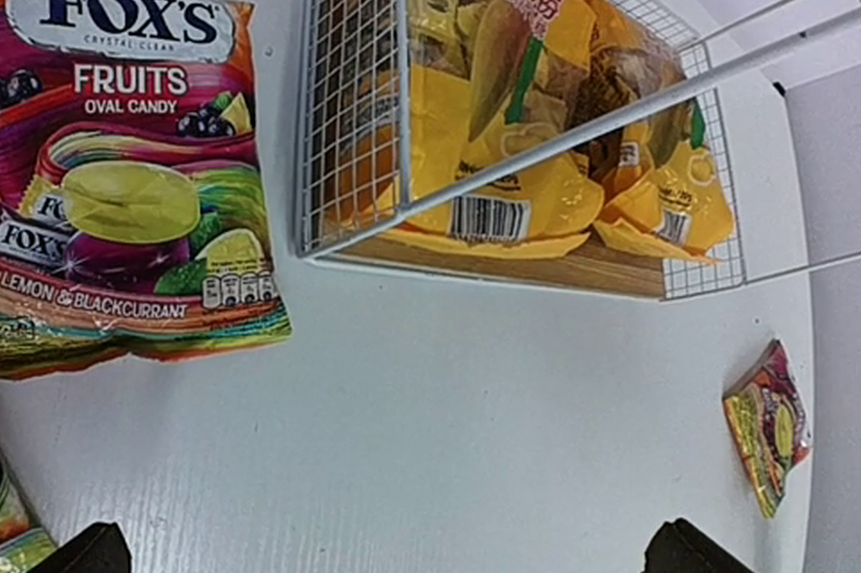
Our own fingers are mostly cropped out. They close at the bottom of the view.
What lateral offset do the fingertips have to make up to be aligned with the yellow candy bag seen at <497, 33>? Answer: Right: 4.9 centimetres
how far ahead of the gripper tips is the yellow candy bag seen at <497, 33> along its axis Answer: 21.8 centimetres
Operator here: in the gripper camera, should I jog up or down to aim at the yellow candy bag seen at <497, 33>? Answer: Up
